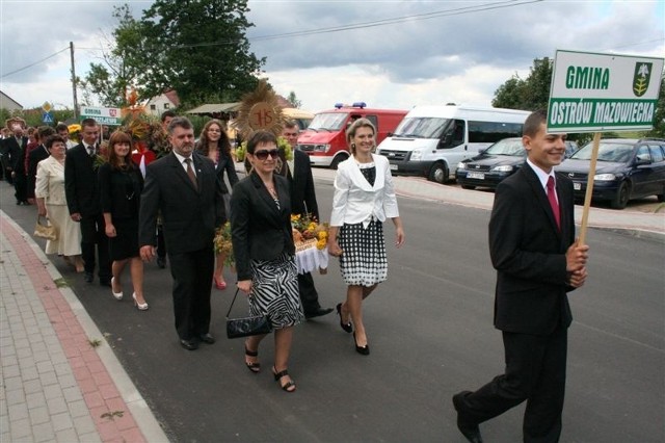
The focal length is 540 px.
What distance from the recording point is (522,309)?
2.72m

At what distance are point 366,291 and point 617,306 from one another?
123 inches

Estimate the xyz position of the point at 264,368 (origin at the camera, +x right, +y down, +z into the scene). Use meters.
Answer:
(-0.55, 1.18, 4.30)

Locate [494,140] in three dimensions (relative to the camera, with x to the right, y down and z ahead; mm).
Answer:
(5672, -2827, 18797)

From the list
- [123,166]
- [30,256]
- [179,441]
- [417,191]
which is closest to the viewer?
[179,441]

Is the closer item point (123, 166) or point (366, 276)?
point (366, 276)

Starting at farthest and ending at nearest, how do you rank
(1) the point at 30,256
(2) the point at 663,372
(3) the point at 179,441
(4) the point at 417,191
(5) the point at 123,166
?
(4) the point at 417,191
(1) the point at 30,256
(5) the point at 123,166
(2) the point at 663,372
(3) the point at 179,441

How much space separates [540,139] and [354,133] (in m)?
1.87

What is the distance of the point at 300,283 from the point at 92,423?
227 cm

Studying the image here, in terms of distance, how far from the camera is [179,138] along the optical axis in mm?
4586

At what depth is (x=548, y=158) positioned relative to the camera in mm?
2707

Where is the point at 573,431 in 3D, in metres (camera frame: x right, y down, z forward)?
(1.54, 1.34, 3.42)

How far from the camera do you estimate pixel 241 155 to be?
5074 millimetres

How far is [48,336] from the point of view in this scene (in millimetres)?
4871

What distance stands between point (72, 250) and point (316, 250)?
4134mm

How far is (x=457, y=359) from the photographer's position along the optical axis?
445cm

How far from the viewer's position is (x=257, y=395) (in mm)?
3869

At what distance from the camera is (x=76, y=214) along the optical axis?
21.4ft

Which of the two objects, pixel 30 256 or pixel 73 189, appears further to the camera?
pixel 30 256

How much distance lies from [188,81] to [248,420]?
161ft

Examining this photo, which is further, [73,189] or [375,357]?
[73,189]

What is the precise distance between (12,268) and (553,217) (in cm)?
704

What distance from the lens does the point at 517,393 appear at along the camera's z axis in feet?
9.11
